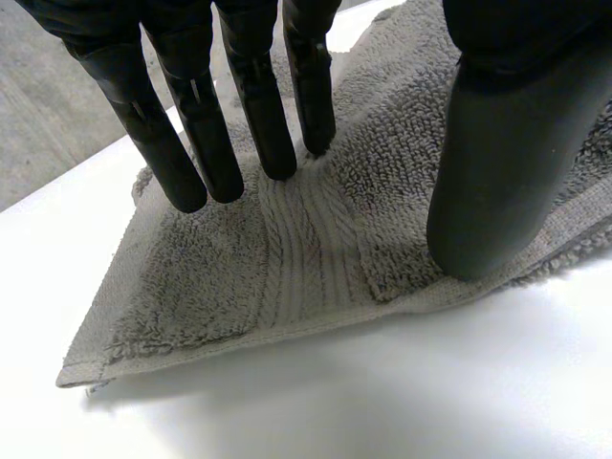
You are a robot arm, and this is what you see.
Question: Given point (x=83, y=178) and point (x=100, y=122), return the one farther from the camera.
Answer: point (x=100, y=122)

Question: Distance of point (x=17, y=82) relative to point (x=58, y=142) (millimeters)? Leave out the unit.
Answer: 90

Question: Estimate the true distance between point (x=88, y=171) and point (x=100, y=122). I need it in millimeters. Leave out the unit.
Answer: 118

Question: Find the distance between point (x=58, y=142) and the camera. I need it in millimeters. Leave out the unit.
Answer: 564

